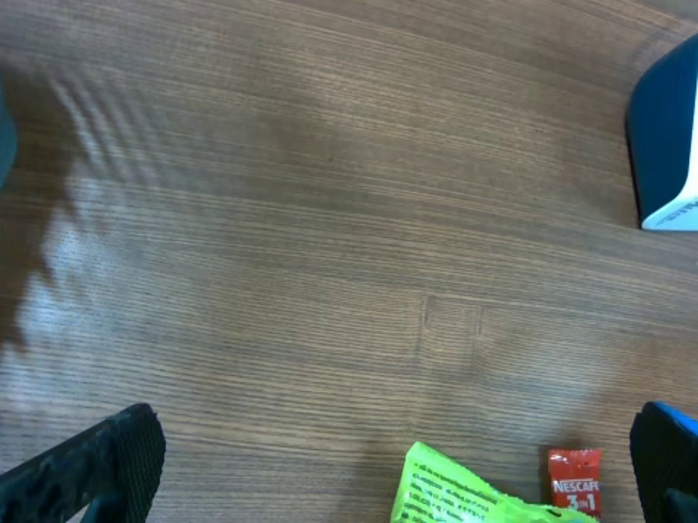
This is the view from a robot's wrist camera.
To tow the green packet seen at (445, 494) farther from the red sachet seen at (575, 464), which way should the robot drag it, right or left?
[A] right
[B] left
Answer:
[B]
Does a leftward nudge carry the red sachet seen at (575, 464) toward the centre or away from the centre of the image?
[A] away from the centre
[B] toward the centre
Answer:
[B]
